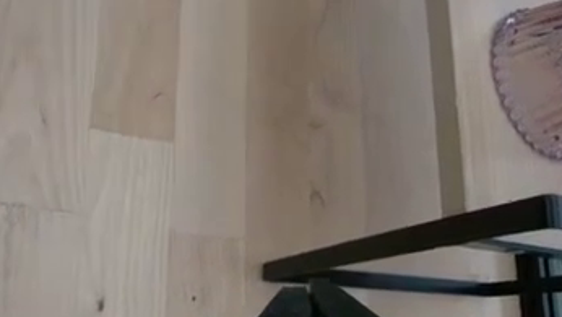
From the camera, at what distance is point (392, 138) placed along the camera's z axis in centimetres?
40.8

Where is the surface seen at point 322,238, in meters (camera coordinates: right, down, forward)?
(0.027, 0.053, 0.345)

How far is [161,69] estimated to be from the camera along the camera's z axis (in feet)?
1.043

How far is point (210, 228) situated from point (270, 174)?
5.7 cm

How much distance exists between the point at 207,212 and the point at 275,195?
49mm

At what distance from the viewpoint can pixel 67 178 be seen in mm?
269

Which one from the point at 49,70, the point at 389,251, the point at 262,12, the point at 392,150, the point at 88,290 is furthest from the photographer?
the point at 392,150

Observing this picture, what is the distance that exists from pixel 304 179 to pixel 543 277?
0.197 m

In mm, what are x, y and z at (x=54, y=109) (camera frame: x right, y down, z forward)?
(-120, -25, 276)

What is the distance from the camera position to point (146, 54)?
31.6 centimetres

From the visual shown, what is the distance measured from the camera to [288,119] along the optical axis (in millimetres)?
359

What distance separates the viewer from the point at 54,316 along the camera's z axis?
244 millimetres

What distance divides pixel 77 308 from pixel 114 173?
74 mm

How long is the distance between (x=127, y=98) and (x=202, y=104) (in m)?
0.047

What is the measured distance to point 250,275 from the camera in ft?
1.011

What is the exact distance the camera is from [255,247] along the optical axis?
315 mm

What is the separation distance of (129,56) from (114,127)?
0.046 m

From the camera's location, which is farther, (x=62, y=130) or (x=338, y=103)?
(x=338, y=103)

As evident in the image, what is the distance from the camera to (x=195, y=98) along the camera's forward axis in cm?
32.4

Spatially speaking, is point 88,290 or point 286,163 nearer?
point 88,290

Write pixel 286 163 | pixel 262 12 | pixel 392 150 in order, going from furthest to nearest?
pixel 392 150 > pixel 262 12 > pixel 286 163

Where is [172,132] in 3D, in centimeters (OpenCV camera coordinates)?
(-6.3, -1.5, 30.9)

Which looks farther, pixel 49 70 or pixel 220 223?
pixel 220 223
